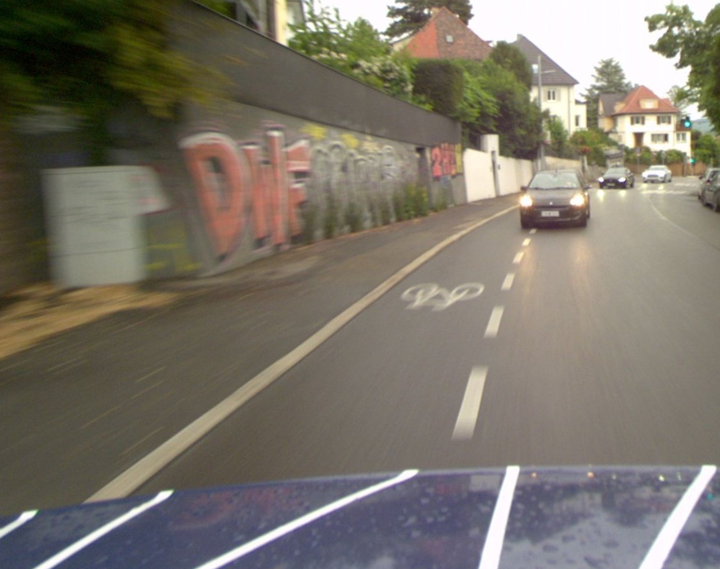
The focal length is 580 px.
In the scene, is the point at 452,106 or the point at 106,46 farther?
the point at 452,106

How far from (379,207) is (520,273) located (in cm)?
653

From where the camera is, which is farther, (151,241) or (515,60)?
(515,60)

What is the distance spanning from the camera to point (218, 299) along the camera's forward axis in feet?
26.0

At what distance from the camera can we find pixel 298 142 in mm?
11179

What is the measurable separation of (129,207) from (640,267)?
7084mm

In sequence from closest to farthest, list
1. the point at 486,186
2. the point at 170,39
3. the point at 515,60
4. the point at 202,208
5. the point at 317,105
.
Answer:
the point at 170,39 < the point at 202,208 < the point at 317,105 < the point at 486,186 < the point at 515,60

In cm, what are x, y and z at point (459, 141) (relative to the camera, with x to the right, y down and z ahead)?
(384, -546, 2194)

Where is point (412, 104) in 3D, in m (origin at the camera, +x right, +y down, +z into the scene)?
(1.77, -5.97, 19.05)

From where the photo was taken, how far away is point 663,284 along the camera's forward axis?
282 inches

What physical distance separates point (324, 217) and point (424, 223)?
5258mm

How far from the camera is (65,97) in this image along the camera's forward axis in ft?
25.6

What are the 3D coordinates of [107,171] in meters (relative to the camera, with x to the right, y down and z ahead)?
(-2.96, -1.45, 8.04)

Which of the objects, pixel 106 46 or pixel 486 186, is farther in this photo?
pixel 486 186

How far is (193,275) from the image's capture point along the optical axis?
27.5ft

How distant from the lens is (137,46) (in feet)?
24.8

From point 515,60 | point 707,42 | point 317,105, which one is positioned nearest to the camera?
point 317,105

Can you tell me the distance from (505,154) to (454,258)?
20326 millimetres

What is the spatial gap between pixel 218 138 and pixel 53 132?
1866 millimetres

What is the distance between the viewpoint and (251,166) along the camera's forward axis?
9675mm

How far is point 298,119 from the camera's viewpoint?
11161 millimetres

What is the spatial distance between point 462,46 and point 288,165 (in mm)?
39334

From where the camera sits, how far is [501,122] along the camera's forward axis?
28111 millimetres
